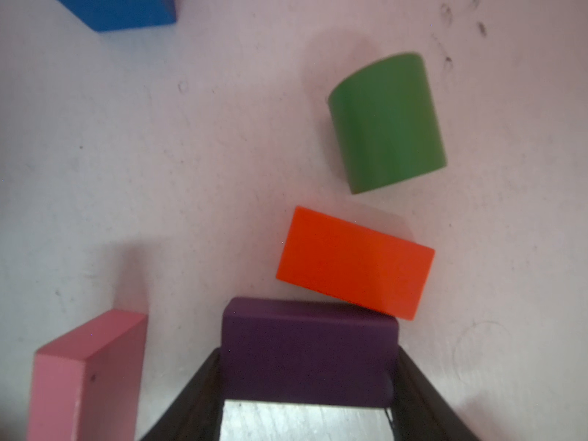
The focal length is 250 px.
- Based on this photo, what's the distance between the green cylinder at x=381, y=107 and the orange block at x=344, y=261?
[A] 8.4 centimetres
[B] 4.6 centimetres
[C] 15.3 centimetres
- B
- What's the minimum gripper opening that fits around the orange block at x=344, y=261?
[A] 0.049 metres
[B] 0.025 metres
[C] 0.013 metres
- B
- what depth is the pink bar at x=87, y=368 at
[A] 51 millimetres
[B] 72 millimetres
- B
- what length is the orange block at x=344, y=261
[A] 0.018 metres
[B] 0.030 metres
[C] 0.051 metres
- C
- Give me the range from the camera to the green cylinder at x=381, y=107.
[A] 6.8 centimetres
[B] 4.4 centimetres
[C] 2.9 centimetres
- A
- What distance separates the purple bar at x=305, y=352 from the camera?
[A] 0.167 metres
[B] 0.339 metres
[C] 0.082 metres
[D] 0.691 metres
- C
